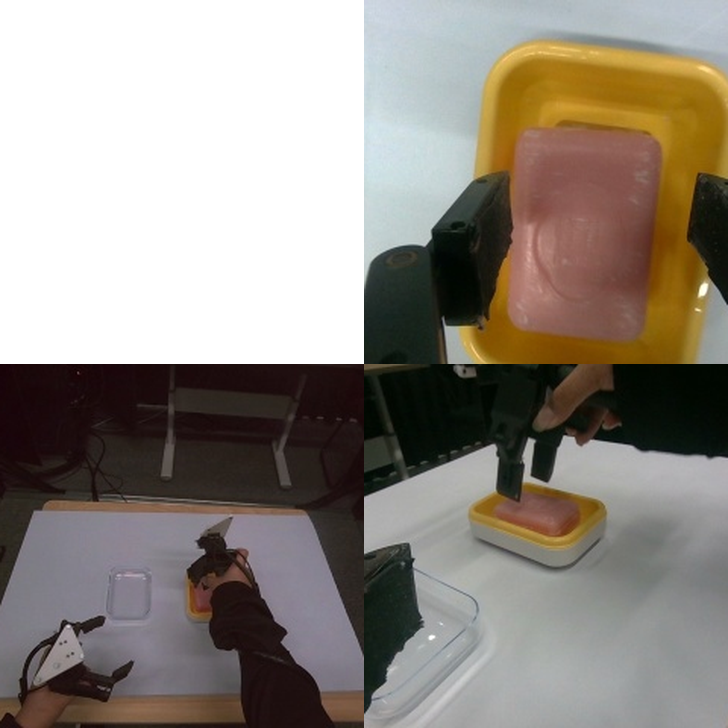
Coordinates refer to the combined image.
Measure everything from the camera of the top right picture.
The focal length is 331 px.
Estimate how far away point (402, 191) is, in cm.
16.1
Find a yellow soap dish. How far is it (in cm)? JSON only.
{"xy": [695, 97], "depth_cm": 12.1}
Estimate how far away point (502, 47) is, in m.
0.150
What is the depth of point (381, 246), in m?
0.165
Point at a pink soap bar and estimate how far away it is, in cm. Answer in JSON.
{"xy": [589, 228], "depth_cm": 11.4}
